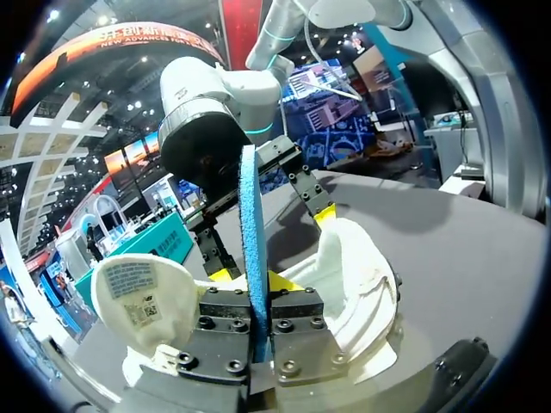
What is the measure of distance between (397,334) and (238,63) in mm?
5776

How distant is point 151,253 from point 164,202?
574.3cm

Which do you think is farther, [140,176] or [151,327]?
[140,176]

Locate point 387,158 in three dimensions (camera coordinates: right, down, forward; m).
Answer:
(2.216, -0.853, 2.769)

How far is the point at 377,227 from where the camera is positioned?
25.4 centimetres

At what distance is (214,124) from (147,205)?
6.26 metres

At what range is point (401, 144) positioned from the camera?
2.71m

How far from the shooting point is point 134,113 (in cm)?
415.6

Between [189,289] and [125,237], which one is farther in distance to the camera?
[125,237]

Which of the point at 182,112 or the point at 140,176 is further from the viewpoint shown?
the point at 140,176

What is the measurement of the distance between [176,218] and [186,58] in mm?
510

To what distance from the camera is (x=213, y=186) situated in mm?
171

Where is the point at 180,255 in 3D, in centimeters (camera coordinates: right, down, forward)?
(-27.0, 15.8, 50.3)

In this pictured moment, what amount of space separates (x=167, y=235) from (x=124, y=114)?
6.19 metres

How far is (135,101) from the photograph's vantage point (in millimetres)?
3756

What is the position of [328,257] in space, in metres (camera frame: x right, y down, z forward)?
(0.040, 0.035, 0.111)

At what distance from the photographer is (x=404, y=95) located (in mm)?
1366

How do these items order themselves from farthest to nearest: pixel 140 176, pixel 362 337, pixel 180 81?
pixel 140 176, pixel 180 81, pixel 362 337

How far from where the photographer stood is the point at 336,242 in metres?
0.10

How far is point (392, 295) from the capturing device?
7.3cm

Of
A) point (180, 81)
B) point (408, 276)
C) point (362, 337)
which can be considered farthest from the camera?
point (180, 81)

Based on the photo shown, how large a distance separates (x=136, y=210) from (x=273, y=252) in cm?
621.4

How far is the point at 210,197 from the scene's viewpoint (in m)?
0.18
